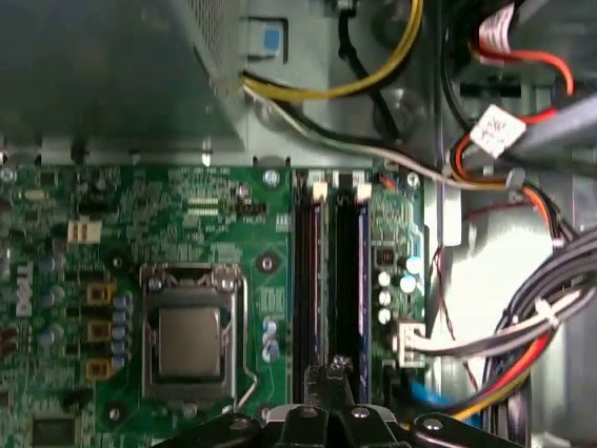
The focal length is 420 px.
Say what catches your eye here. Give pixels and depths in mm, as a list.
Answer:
- silver processor (188,343): 204 mm

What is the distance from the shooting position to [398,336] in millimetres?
191

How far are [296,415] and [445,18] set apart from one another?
21.8cm

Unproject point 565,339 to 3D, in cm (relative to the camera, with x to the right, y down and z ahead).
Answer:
(15.1, 6.5, 23.2)

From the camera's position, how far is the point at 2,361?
20.7 centimetres

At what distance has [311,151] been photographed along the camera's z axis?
0.224 m

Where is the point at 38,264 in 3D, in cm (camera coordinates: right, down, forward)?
(-13.1, 2.0, 20.9)

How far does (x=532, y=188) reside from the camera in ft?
0.619

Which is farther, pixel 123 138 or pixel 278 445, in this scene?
pixel 123 138

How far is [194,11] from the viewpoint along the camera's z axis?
0.099m

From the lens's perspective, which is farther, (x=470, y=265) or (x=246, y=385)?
(x=470, y=265)

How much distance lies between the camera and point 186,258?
0.211m

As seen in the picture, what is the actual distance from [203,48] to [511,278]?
0.664ft

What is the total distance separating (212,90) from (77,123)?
0.245 ft

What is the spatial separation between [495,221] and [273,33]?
6.34 inches

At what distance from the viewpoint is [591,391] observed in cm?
23.2

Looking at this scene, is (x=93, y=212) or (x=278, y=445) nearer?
(x=278, y=445)

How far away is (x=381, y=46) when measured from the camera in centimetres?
22.9
